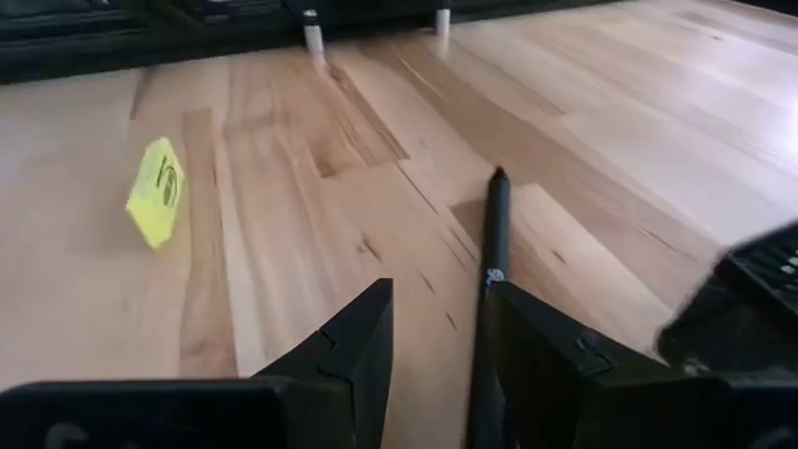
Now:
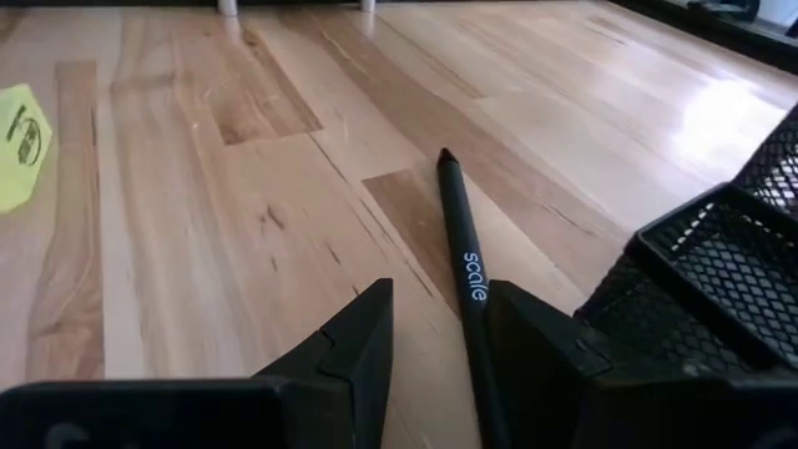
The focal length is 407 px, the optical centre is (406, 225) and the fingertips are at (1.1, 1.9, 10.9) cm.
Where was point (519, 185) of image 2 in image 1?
[608, 206]
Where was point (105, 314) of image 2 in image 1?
[235, 337]
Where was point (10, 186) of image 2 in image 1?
[158, 225]
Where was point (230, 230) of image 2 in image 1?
[332, 260]
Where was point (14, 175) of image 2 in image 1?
[160, 215]
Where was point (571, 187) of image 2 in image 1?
[665, 206]
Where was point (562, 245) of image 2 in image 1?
[660, 270]
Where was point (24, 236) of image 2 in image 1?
[169, 267]
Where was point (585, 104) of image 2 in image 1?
[676, 112]
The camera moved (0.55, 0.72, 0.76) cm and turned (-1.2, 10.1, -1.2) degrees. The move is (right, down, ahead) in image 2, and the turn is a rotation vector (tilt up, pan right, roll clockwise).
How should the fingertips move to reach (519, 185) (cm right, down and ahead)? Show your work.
Same point in image 1: (608, 206)
Lens distortion: small
Corrected for the turn = (608, 206) rotated by (1.2, -10.1, 1.2) degrees = (526, 202)
Disparity in y = 202 - 185 = 17 px
Pixels from centre = 202 - 225 = -23 px
Depth = (focal length × move down - pixels from centre × move ahead) / disparity = (407 × 0.72 - (-23) × 0.76) / 17 = (293.04 - (-17.48)) / 17 = 310.52 / 17 = 18.3 cm
Right of the camera = (x - centre x) × depth / focal length = (519 - 406) × 18.3 / 407 = 5.1 cm
Down from the camera = (y - centre y) × depth / focal length = (185 - 225) × 18.3 / 407 = -1.8 cm
Offset = (right, down, depth) - fingertips = (5.1, -1.8, 18.3) - (1.1, 1.9, 10.9) = (4.0, -3.7, 7.4) cm
If I closed now, would that point be between the fingertips? no
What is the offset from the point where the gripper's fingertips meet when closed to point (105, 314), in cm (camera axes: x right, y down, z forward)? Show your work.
Same point in image 1: (235, 337)
Lens distortion: small
Corrected for the turn = (235, 337) rotated by (1.2, -10.1, 1.2) degrees = (142, 334)
Disparity in x = 142 - 105 = 37 px
Pixels from centre = 142 - 406 = -264 px
Depth = (focal length × move right - pixels from centre × move ahead) / disparity = (407 × 0.55 - (-264) × 0.76) / 37 = (223.85 - (-200.64)) / 37 = 424.49 / 37 = 11.5 cm
Right of the camera = (x - centre x) × depth / focal length = (105 - 406) × 11.5 / 407 = -8.5 cm
Down from the camera = (y - centre y) × depth / focal length = (314 - 225) × 11.5 / 407 = 2.5 cm
Offset = (right, down, depth) - fingertips = (-8.5, 2.5, 11.5) - (1.1, 1.9, 10.9) = (-9.6, 0.6, 0.6) cm
If I closed now, would that point be between the fingertips? no
